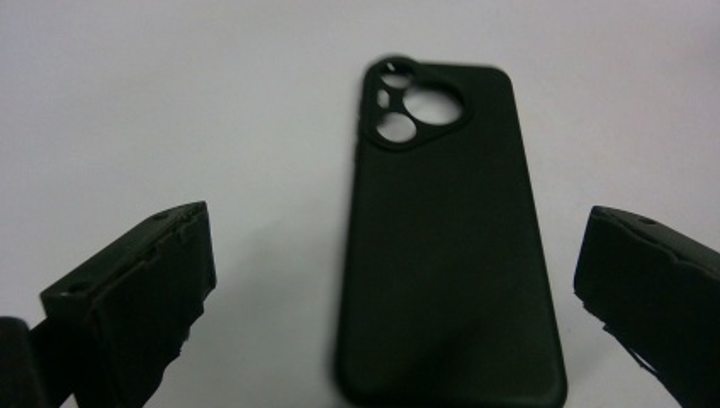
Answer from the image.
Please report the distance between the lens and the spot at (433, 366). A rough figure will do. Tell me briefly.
The z-distance from the camera to the spot at (433, 366) is 12cm.
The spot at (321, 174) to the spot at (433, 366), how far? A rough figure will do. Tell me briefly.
The vector from the spot at (321, 174) to the spot at (433, 366) has a length of 9cm.
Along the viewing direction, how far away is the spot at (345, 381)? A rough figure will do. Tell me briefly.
The spot at (345, 381) appears at a camera distance of 12cm.
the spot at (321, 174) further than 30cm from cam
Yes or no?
No.
